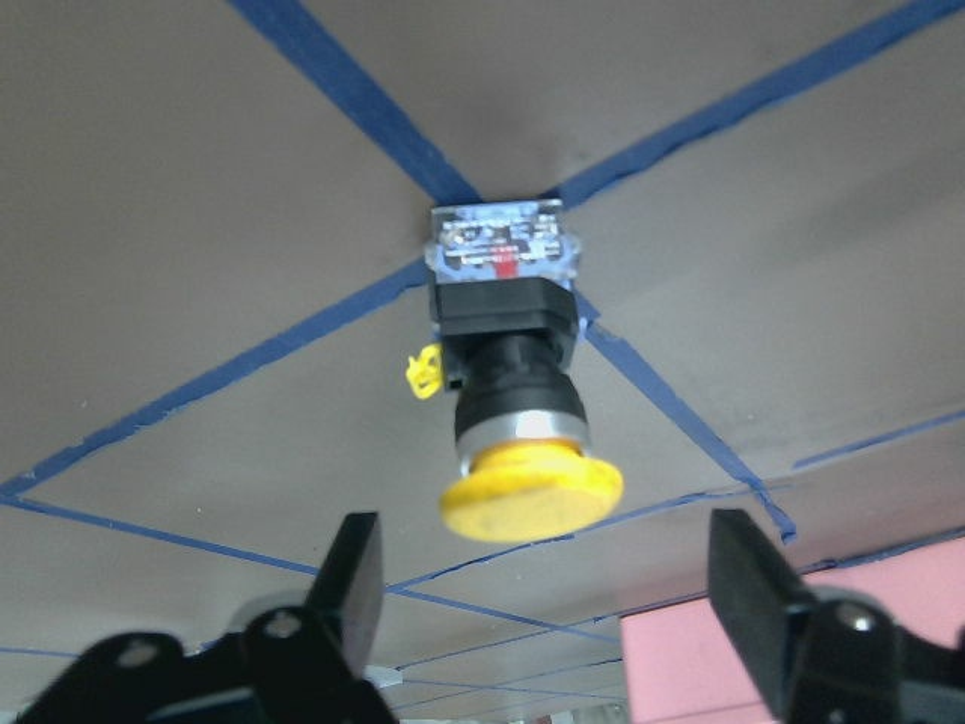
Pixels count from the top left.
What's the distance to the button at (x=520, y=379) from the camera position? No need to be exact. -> About 0.14 m
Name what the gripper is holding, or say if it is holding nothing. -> Nothing
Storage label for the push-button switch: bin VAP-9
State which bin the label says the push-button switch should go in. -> The push-button switch should go in bin VAP-9.
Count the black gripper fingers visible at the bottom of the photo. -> Two
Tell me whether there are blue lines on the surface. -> Yes, there are
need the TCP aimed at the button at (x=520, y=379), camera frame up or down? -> Up
